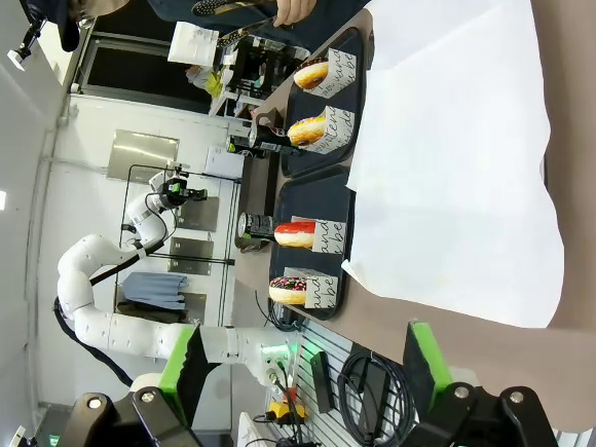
Checking: how far is the point at 365,113 from the white paper near 456,148?
0.2 meters

In this picture, how far from the camera is the white paper near 456,148?
0.4 meters

what is distance of the point at 298,125 to the camera
0.6 meters

